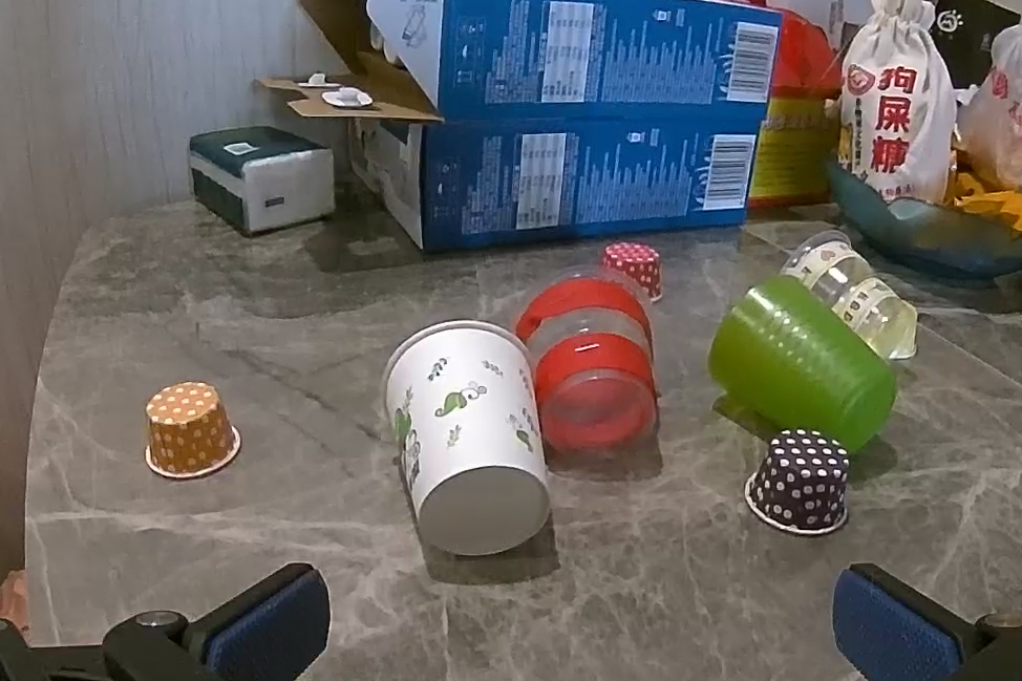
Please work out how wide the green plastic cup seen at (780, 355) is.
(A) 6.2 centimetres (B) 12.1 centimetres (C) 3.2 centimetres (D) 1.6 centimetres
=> A
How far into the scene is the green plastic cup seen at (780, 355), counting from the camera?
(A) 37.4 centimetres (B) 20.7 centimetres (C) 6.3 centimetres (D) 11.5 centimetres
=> A
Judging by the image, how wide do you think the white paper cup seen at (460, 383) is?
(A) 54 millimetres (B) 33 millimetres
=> A
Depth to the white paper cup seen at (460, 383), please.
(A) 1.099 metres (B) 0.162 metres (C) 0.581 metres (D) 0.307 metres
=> D
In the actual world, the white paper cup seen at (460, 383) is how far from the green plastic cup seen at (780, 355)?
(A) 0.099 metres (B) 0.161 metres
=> B
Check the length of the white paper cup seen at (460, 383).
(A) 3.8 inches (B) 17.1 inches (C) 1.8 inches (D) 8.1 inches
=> A
